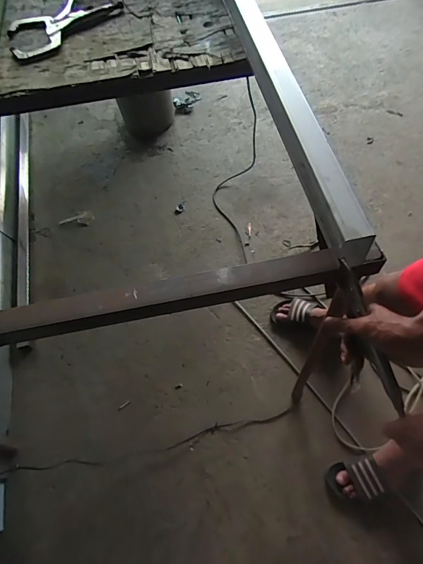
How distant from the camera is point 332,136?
1720mm

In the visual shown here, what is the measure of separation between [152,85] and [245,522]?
1143mm

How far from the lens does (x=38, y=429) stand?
117.3 centimetres

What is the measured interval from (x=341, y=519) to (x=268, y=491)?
211 mm

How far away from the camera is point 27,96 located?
72.7 centimetres

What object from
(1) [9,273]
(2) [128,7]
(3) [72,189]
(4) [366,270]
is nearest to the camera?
(4) [366,270]

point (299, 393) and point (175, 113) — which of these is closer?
point (299, 393)

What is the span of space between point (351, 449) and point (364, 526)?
0.194m

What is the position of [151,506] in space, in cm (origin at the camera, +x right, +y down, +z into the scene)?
(-17.0, 64.3, 105.9)

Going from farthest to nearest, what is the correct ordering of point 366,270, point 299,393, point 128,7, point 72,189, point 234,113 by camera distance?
point 234,113 > point 72,189 > point 299,393 > point 128,7 > point 366,270

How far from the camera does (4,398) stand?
119.4cm

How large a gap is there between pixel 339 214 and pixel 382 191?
52.33 inches

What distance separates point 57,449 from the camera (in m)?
1.119

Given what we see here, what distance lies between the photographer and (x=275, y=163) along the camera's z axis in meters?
1.680

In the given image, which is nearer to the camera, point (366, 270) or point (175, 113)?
point (366, 270)

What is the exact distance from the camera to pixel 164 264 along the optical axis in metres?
1.449

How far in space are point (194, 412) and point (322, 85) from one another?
179.2cm

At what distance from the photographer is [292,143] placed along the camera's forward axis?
61.7 centimetres

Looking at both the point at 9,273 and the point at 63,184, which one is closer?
the point at 9,273

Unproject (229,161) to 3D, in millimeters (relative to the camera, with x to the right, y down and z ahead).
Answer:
(85, -571, 1695)

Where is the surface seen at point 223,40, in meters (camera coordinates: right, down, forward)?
(0.027, -0.521, 0.767)

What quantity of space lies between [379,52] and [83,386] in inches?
90.90

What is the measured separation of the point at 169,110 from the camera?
73.23 inches
